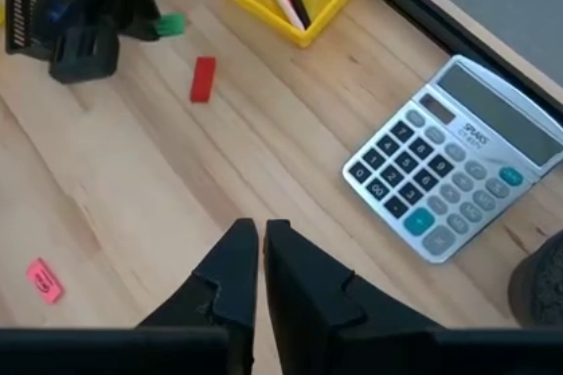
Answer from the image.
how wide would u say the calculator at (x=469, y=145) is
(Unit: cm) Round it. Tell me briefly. Edge to edge, the calculator at (x=469, y=145) spans 15 centimeters.
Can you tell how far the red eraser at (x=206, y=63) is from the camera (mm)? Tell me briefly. From the viewpoint of this photo, the red eraser at (x=206, y=63) is 471 millimeters away.
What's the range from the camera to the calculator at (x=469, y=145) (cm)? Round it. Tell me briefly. The camera sees the calculator at (x=469, y=145) at a depth of 37 centimeters.
